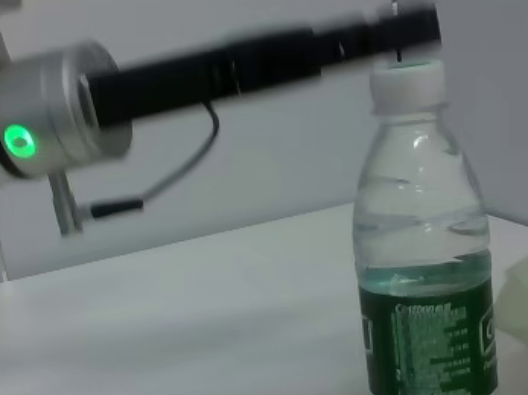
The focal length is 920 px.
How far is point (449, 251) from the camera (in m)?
0.39
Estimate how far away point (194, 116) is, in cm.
84.6
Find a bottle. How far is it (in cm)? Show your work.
Position in the image: (420, 218)
Opposite edges: (356, 265), (488, 257)
Span in pixels = sqrt((488 - 356)^2 + (265 - 257)^2) = 132 px
True span: about 5.7 cm
Depth = focal length * true span / span in pixels = 920 * 5.7 / 132 = 39.7 cm
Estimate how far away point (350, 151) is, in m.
0.91
